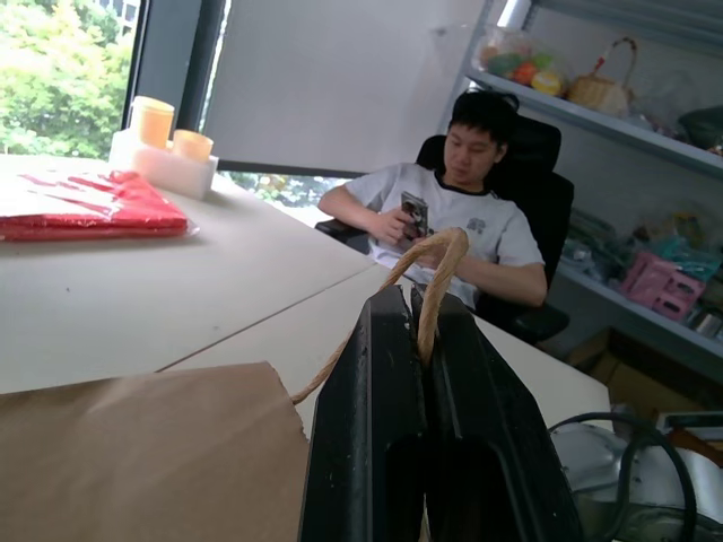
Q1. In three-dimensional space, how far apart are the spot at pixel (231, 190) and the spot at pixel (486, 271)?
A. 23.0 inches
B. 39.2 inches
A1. A.

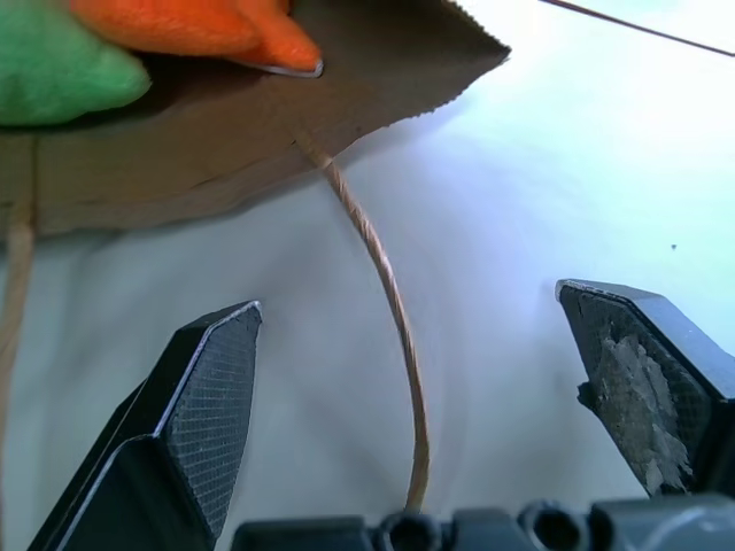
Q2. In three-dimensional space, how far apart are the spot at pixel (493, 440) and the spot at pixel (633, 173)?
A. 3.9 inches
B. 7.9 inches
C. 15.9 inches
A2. A.

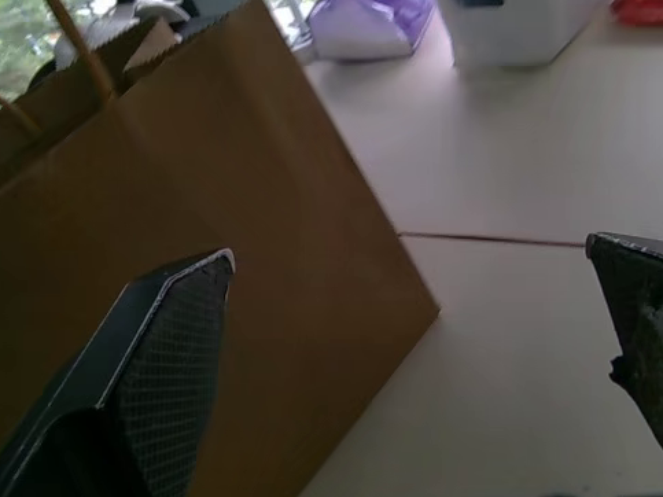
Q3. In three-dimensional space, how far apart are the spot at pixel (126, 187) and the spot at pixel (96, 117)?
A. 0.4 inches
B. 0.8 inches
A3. B.

